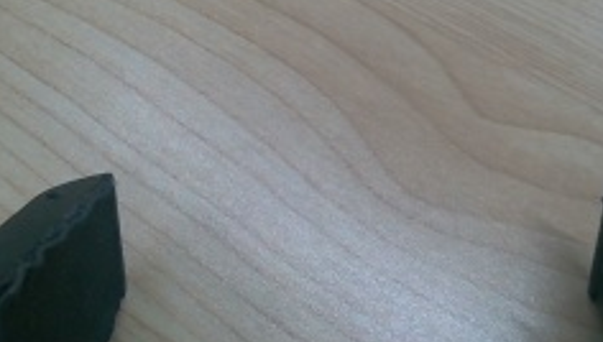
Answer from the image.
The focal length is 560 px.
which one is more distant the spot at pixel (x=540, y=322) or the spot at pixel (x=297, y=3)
the spot at pixel (x=297, y=3)

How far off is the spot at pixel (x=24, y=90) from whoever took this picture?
12.2 cm

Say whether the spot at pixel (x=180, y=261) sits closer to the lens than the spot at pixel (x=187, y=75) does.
yes

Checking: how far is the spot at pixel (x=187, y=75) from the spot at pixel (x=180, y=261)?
4.3 cm

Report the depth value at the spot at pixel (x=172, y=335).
9.6 cm

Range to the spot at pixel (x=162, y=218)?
10.7 cm

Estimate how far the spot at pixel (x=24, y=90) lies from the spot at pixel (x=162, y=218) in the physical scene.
4.6 cm

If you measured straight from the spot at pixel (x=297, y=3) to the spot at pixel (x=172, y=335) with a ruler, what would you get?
8.0 cm

